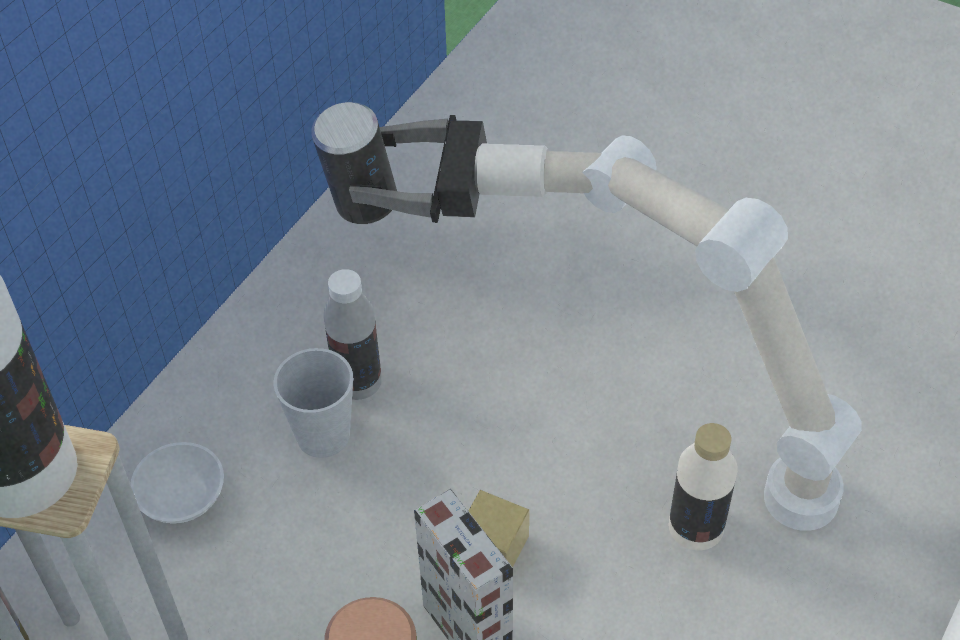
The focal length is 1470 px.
Q: How far off is the point at (456,559) from whoever took this picture (m)? Reply in plain English.
A: 1.15 metres, roughly.
Q: Looking at this photo, what's the depth of the bottle at (353,331) (m)? Reply in plain English.
A: Roughly 1.37 metres.
Q: Please give distance of the can at (352,158) from the bottle at (353,331). Answer in m. Reply in plain English.
A: About 0.18 metres.
Q: the depth at the point at (525,317) (m)? Reply in plain English.
A: I'd estimate 1.51 metres.
Q: What's the camera's distance to the can at (352,158) (m)? Reply in plain English.
A: 1.43 metres.
